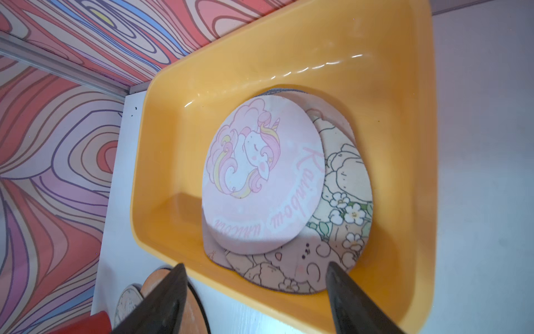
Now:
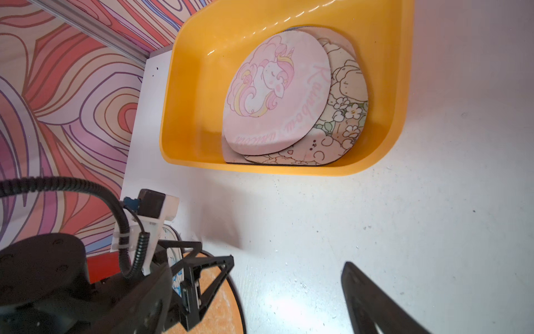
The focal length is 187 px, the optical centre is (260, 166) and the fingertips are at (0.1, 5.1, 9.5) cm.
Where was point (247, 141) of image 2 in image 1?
[228, 230]
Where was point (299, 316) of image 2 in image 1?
out of view
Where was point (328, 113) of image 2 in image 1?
[323, 210]
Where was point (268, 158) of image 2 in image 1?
[251, 263]
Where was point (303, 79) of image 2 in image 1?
[292, 162]
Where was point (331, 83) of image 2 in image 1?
[326, 172]
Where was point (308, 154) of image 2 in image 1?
[300, 265]
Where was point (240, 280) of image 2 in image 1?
out of view
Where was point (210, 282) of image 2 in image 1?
out of view
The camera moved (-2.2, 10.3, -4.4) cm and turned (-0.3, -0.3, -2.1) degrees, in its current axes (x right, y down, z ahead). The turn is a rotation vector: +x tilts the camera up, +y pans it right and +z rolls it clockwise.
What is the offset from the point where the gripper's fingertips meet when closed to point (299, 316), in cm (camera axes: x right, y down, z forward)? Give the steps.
Same point in image 1: out of view, so can't triangulate
Estimated depth ≈ 23.7 cm
Right of the camera ≈ 5.0 cm
Down from the camera ≈ 17.6 cm
Offset = (right, down, depth) - fingertips = (5.0, 17.6, 23.7) - (0.1, 5.1, 9.5) = (4.9, 12.5, 14.2) cm
Would the fingertips close on that exact spot? no
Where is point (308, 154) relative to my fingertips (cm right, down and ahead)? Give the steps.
Same point in image 1: (300, 265)
Lens distortion: small
With the camera's turn undone = (300, 265) rotated by (0.3, 0.3, 2.1) degrees = (297, 265)
Disparity in y = 265 - 154 = 111 px
Pixels from centre = 265 - 166 = 99 px
Depth = (focal length · move down - pixels from centre · move ahead) / disparity = (187 · 10.3 - 99 · (-4.4)) / 111 = (1926.1 - (-435.6)) / 111 = 2361.7 / 111 = 21.3 cm
Right of the camera = (x - centre x) · depth / focal length = (308 - 260) · 21.3 / 187 = 5.5 cm
Down from the camera = (y - centre y) · depth / focal length = (154 - 166) · 21.3 / 187 = -1.4 cm
Offset = (right, down, depth) - fingertips = (5.5, -1.4, 21.3) - (0.1, 5.1, 9.5) = (5.4, -6.5, 11.8) cm
Would the fingertips close on that exact spot? no
